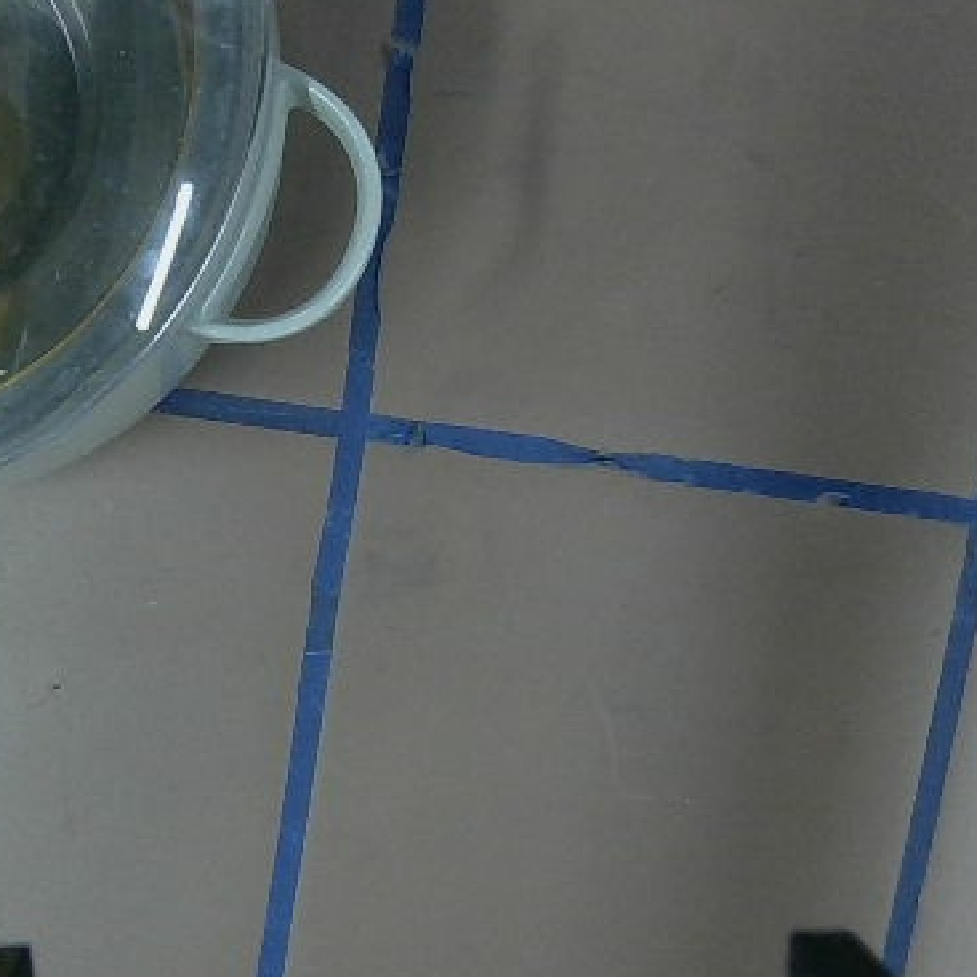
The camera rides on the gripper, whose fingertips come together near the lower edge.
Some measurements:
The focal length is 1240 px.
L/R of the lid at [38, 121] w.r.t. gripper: left
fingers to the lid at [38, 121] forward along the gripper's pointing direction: 9.9 inches
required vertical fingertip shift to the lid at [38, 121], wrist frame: 6.2 inches up
